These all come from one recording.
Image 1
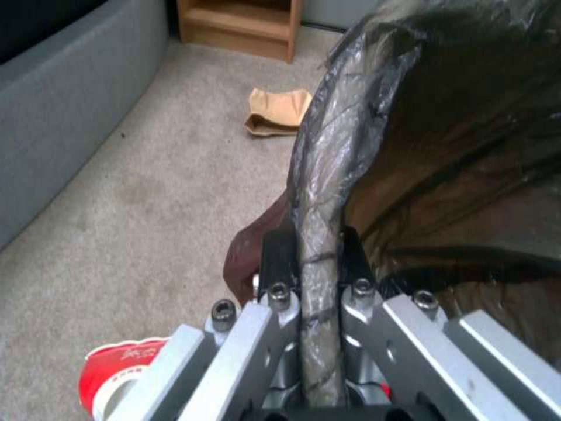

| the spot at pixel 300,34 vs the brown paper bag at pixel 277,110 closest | The brown paper bag at pixel 277,110. |
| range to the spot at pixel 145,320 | 42.8 cm. |
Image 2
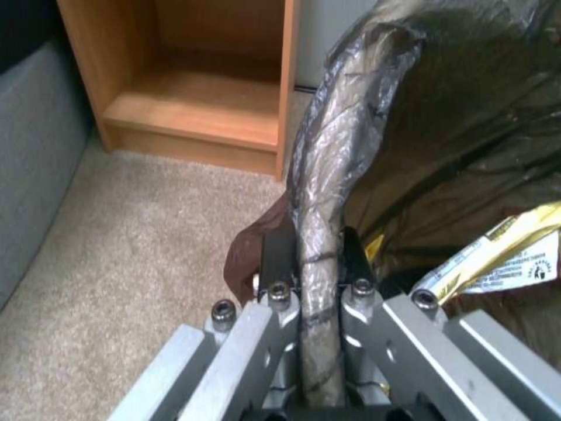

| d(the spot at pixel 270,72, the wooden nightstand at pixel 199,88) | 18.7 cm. |
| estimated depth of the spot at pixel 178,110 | 61.4 cm. |
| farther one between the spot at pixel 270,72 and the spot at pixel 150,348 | The spot at pixel 270,72. |
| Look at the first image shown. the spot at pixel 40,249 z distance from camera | 47.5 cm. |
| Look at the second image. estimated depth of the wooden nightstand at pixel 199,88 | 66.7 cm. |
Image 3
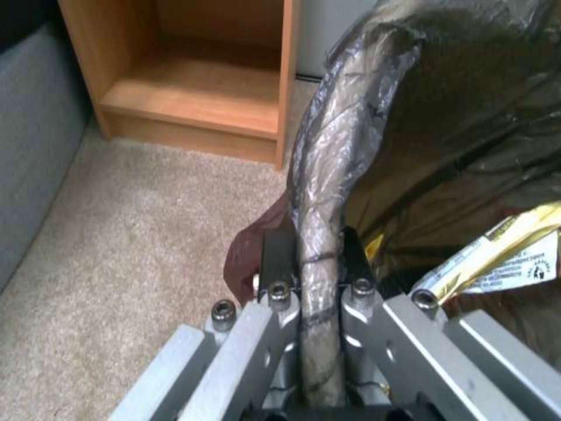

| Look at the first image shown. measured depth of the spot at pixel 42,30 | 48.9 cm. |
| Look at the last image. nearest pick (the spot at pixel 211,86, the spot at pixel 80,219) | The spot at pixel 80,219. |
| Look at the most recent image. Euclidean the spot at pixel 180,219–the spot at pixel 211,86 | 25.5 cm. |
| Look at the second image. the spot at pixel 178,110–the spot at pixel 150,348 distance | 37.7 cm. |
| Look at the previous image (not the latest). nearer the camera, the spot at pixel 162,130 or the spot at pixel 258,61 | The spot at pixel 162,130. |
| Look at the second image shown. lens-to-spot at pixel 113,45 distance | 57.8 cm. |
